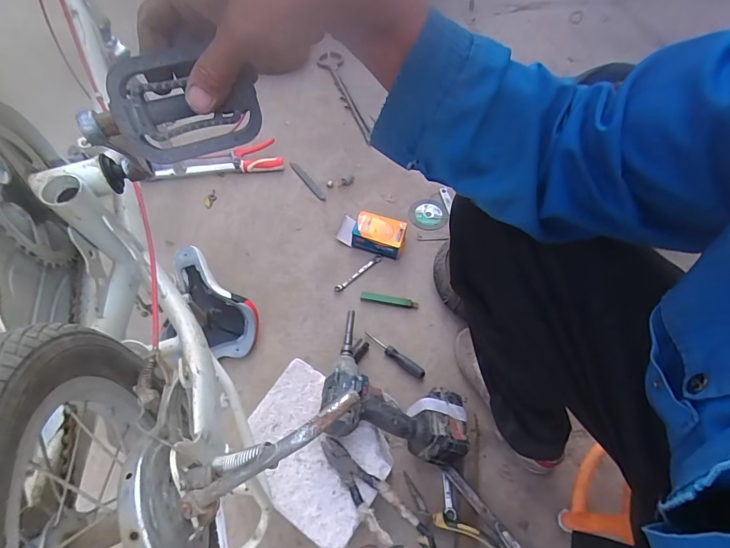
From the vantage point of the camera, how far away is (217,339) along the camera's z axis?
29.67 inches

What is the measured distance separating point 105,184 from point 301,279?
1.634 feet

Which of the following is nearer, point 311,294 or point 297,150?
point 311,294

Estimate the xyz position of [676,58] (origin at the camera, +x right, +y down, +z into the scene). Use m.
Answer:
(0.209, -0.144, 0.261)

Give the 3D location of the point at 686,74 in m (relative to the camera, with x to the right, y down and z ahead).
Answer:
(0.204, -0.126, 0.248)

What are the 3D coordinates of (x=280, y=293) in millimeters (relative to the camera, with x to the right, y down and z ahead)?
(-189, 44, 870)

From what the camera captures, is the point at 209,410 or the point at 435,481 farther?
the point at 435,481

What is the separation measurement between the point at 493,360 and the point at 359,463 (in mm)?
258

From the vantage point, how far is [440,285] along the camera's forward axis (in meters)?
0.806

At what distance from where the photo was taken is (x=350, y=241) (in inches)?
35.62

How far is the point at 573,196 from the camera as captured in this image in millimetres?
322

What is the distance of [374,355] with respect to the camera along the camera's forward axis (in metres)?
0.780

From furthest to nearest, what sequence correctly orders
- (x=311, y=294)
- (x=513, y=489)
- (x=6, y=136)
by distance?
(x=311, y=294)
(x=513, y=489)
(x=6, y=136)

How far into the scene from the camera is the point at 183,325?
430 mm

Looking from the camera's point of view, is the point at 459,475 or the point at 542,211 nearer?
the point at 542,211

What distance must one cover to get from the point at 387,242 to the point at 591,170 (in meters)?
0.577

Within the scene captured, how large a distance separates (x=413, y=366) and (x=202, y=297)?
0.423 meters

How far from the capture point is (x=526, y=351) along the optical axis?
1.562ft

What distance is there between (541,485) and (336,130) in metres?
0.976

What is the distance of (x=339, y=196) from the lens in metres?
1.003

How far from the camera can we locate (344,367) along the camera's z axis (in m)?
0.627

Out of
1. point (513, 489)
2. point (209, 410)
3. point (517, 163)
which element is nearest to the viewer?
point (517, 163)

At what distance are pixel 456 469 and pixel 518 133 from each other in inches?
21.86
